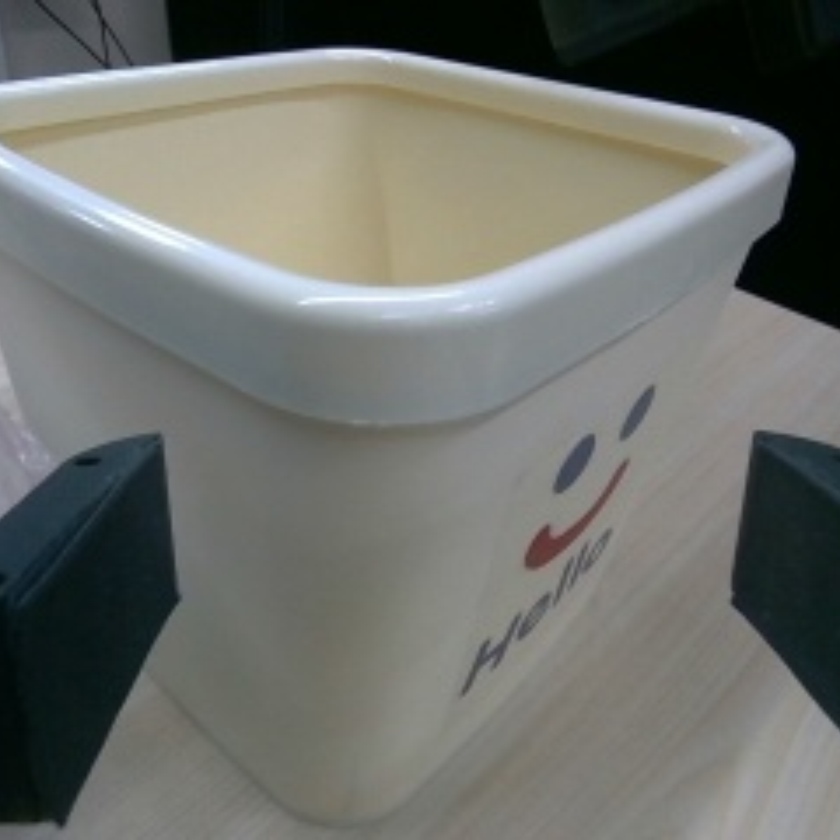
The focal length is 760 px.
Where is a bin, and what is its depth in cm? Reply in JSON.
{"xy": [355, 264], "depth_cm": 28.7}
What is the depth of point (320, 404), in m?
0.102
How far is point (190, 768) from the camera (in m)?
0.205
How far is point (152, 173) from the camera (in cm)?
21.7
